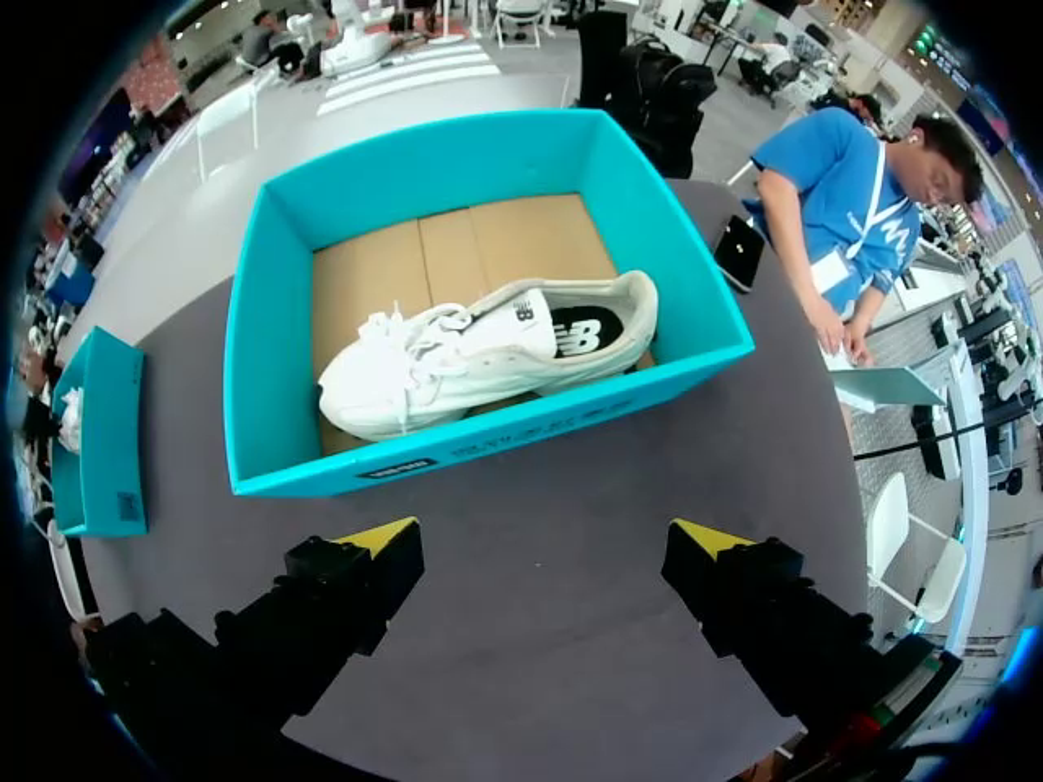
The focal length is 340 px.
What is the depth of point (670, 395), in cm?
30.3
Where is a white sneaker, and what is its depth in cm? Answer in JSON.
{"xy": [538, 334], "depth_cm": 22.4}
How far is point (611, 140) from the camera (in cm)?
27.9
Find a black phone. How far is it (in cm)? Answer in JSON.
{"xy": [740, 245], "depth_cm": 41.4}
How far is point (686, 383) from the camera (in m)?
0.257
